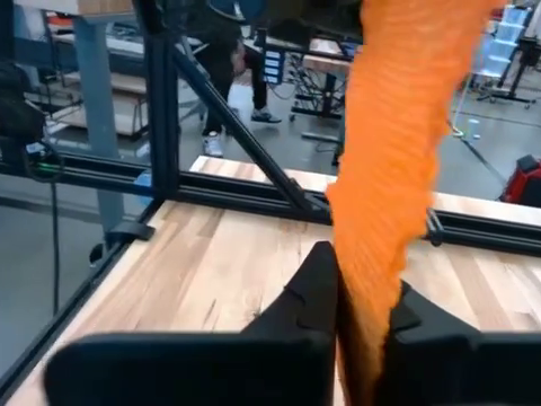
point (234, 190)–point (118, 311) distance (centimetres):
28.9
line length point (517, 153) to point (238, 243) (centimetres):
364.1
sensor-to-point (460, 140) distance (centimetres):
340.0
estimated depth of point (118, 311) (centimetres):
40.0
